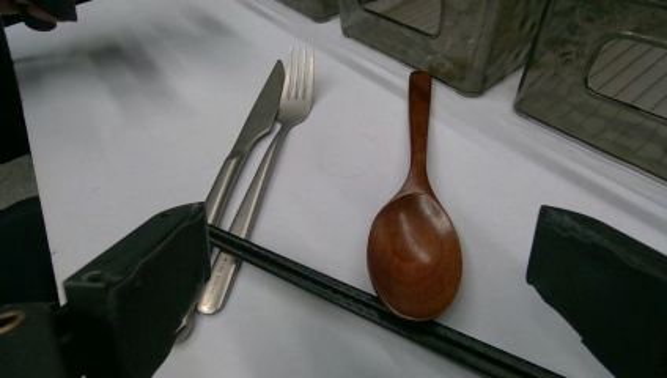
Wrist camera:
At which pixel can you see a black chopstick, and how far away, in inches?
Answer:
(354, 300), 6 inches
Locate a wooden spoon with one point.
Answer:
(414, 237)
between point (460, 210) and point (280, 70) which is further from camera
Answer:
Point (280, 70).
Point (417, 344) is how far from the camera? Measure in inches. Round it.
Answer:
5 inches.
